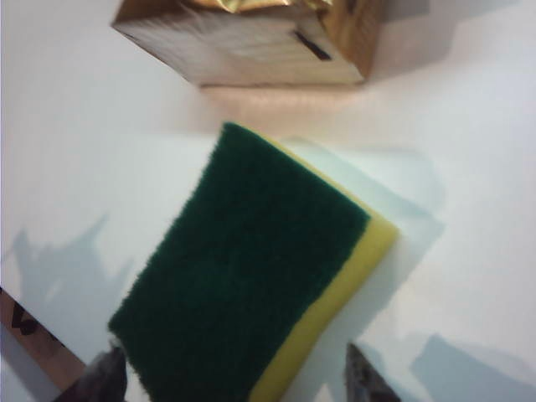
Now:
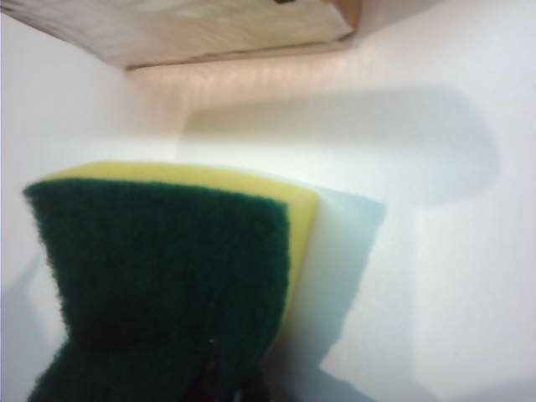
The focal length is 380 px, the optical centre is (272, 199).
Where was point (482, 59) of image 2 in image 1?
[440, 105]
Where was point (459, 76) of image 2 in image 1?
[426, 114]
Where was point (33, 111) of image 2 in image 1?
[118, 110]
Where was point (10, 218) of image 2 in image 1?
[86, 190]
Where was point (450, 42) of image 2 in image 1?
[422, 93]
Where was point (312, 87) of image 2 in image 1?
[335, 112]
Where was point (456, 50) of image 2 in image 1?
[425, 98]
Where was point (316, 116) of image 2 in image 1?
[335, 131]
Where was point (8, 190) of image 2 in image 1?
[87, 168]
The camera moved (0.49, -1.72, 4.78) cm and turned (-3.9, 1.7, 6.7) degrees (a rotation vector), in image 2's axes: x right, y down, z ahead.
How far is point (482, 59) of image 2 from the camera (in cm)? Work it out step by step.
Same point in image 1: (440, 105)
Lens distortion: small
Corrected for the turn = (440, 105) rotated by (3.9, -1.7, -6.7) degrees = (416, 60)
Parallax in x = 416 - 482 = -66 px
Pixels from centre = 416 - 272 = 144 px
Depth = (focal length · move right - pixels from centre · move ahead) / parallax = (380 · 0.49 - 144 · 4.78) / (-66) = (186.2 - 688.32) / (-66) = -502.12 / (-66) = 7.6 cm
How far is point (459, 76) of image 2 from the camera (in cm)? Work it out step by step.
Same point in image 1: (426, 114)
Lens distortion: small
Corrected for the turn = (426, 114) rotated by (3.9, -1.7, -6.7) degrees = (403, 71)
Parallax in x = 403 - 459 = -56 px
Pixels from centre = 403 - 272 = 131 px
Depth = (focal length · move right - pixels from centre · move ahead) / parallax = (380 · 0.49 - 131 · 4.78) / (-56) = (186.2 - 626.18) / (-56) = -439.98 / (-56) = 7.9 cm
